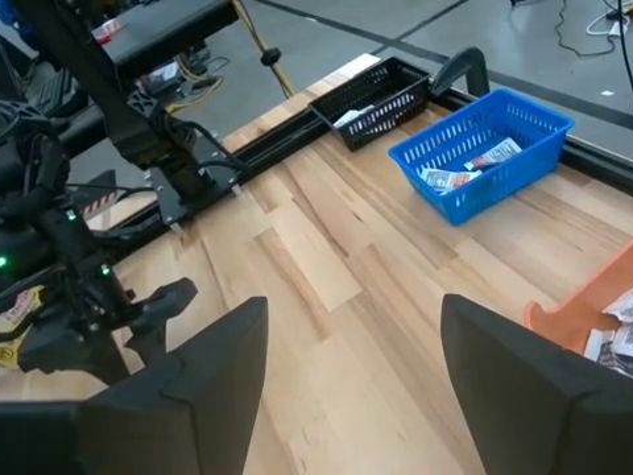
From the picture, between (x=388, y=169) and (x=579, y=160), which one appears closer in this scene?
(x=579, y=160)

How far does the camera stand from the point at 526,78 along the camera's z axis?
205.6cm

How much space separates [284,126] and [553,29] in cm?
226.3

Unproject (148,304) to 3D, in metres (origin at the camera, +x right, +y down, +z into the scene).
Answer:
(-0.154, 0.061, 0.391)

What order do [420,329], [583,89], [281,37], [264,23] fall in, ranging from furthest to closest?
[264,23]
[281,37]
[583,89]
[420,329]

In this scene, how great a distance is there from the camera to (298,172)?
629 mm

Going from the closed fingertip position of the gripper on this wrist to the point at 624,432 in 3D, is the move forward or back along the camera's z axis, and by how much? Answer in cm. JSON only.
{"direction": "back", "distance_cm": 5.8}

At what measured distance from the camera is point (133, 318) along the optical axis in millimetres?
393

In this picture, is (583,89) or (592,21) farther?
(592,21)

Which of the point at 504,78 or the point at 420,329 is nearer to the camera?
the point at 420,329

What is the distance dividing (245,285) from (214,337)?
435mm

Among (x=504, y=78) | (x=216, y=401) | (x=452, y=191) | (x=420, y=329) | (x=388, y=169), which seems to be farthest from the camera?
(x=504, y=78)

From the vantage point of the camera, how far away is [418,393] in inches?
13.46

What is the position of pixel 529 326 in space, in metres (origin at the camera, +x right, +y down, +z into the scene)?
(0.135, 0.056, 0.267)

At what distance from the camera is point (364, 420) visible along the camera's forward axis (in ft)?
1.13

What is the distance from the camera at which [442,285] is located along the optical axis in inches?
15.91

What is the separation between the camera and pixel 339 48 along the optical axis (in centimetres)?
318.7

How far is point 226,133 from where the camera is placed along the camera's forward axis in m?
2.87

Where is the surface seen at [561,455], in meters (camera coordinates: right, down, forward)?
(0.036, 0.032, 0.062)

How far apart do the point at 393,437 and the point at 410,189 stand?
288 mm

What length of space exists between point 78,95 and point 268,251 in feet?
2.79

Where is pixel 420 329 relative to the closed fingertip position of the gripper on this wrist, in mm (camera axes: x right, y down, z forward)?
(82, 63, 272)

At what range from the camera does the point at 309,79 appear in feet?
9.88

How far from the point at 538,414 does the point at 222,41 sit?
16.006ft

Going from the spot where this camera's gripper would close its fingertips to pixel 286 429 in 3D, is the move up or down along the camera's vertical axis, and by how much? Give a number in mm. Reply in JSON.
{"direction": "down", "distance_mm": 145}

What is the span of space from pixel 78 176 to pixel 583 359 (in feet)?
12.24

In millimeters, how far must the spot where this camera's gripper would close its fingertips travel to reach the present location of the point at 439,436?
256
